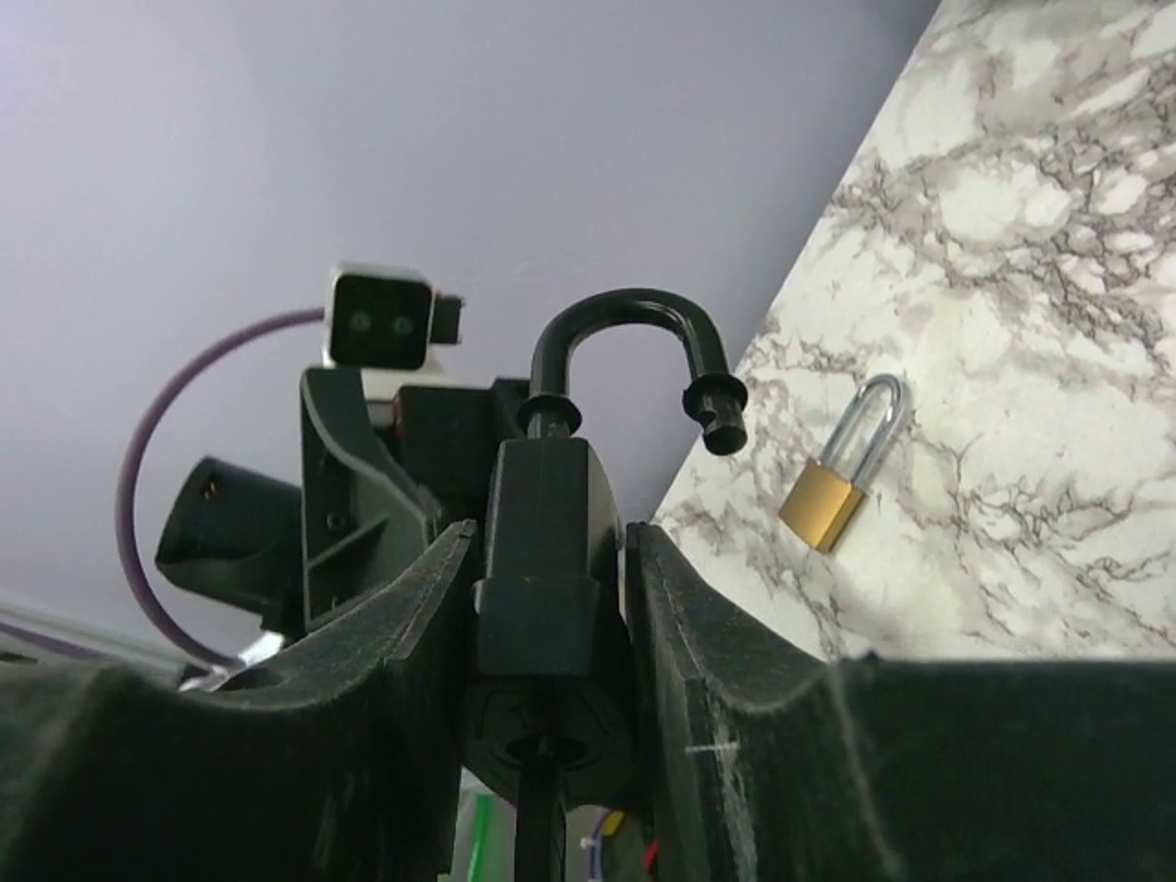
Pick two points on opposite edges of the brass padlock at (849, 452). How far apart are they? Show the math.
Physical size ≈ 11.6 cm
Endpoints: (801, 539), (892, 375)
Size in the image = √((892 - 801)² + (539 - 375)²) = 188 px
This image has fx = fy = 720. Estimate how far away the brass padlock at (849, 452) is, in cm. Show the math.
Distance = focal length · physical size / size in the image = 720 · 11.6 / 188 = 44.4 cm
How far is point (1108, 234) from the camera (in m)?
0.347
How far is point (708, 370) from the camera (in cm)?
14.0
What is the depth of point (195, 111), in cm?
56.8
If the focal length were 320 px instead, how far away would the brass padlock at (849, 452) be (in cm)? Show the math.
Distance = focal length · physical size / size in the image = 320 · 11.6 / 188 = 19.7 cm
